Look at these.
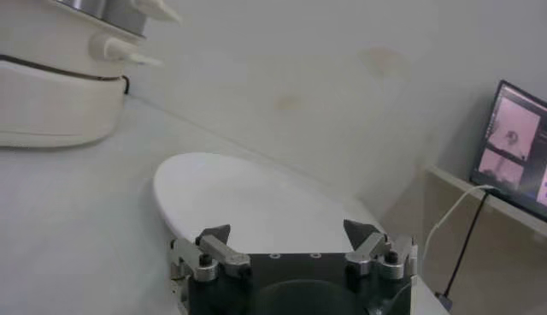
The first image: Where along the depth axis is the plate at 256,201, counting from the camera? 41.4 centimetres
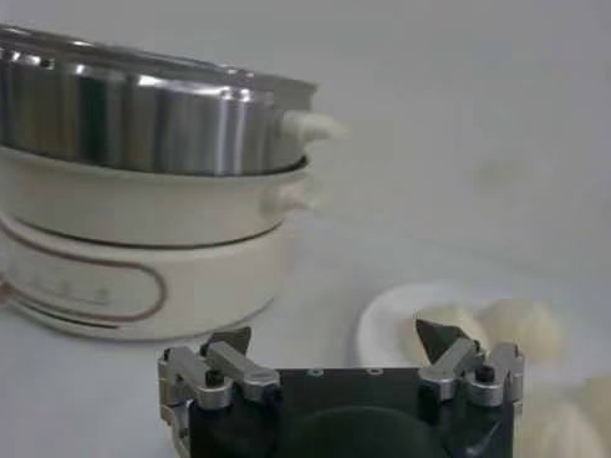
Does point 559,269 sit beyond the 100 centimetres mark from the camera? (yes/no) no
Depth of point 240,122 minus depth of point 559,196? -31.3 centimetres
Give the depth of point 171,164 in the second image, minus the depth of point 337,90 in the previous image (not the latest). -38.9 centimetres
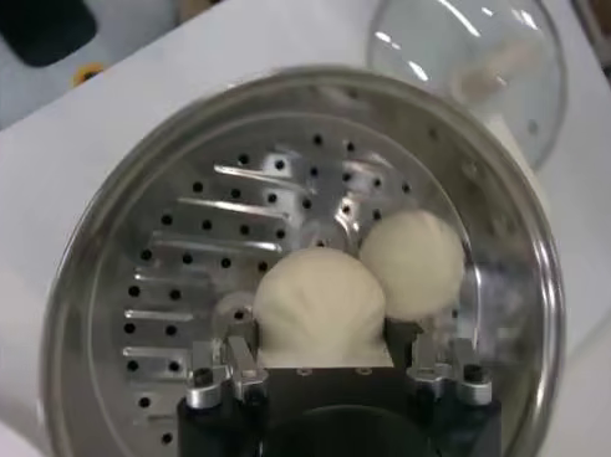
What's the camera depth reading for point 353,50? 46.6 centimetres
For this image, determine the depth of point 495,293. 30.6 centimetres
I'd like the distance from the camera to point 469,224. 31.3 centimetres
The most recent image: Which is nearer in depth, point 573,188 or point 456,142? point 456,142
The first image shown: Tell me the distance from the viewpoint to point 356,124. 69.1 centimetres
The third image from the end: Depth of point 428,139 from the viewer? 71.1 centimetres
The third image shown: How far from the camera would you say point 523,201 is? 25.6 centimetres
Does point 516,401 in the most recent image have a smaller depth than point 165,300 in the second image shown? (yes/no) yes
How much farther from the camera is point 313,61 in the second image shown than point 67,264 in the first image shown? 45.2 centimetres
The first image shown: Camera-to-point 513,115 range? 65.3 centimetres
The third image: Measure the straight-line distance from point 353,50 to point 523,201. 29.1 centimetres
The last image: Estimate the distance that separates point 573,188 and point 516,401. 38.9 centimetres
